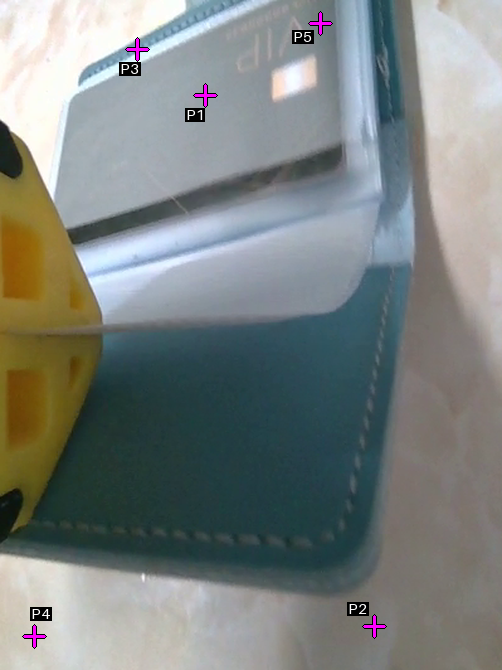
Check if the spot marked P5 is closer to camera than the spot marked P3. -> yes
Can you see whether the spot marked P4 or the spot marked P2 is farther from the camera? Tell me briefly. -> The spot marked P4.
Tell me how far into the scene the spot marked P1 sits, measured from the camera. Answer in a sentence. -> Its depth is about 12.6 cm.
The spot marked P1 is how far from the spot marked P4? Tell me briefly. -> Roughly 14.0 cm in a straight line.
